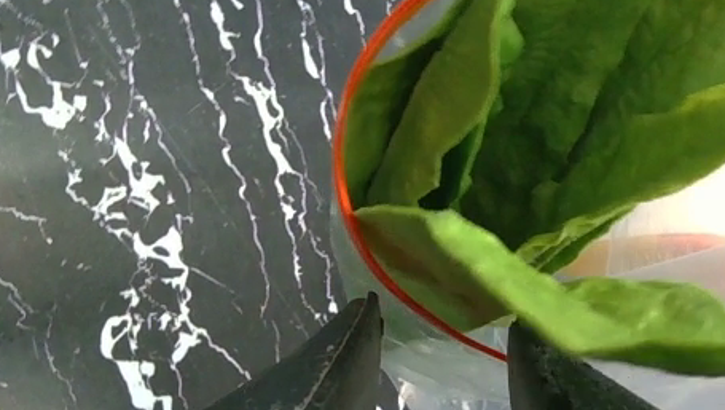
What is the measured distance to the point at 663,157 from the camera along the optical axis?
12.5 cm

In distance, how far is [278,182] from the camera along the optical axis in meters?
0.440

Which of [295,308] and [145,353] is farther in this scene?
[295,308]

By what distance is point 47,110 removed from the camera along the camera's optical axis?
0.341 metres

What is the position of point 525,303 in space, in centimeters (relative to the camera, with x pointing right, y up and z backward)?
(2.8, -1.7, -11.6)

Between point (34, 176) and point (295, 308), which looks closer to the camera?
point (34, 176)

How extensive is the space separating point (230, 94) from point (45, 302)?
0.161m

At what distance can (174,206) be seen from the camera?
38.2 cm

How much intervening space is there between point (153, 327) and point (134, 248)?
41 millimetres

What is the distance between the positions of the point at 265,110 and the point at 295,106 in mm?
27

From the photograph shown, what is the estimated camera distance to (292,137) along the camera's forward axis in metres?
0.456

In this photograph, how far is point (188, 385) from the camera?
0.368 m

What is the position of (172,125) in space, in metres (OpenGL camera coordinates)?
(-0.101, 0.043, -0.391)

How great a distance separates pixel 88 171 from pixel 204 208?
6.7cm

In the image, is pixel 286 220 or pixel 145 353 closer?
pixel 145 353

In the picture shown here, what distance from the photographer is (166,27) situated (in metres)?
0.400

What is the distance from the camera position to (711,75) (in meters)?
0.129

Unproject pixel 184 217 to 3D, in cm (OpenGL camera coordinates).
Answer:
(-9.4, -0.7, -38.5)

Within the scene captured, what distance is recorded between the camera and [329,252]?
1.516ft

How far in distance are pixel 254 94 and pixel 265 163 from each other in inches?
1.70

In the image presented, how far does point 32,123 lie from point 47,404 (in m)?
0.126

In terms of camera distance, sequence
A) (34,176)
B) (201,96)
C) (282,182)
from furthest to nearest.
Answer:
(282,182) > (201,96) > (34,176)

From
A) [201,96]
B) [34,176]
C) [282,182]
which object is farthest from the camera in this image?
[282,182]
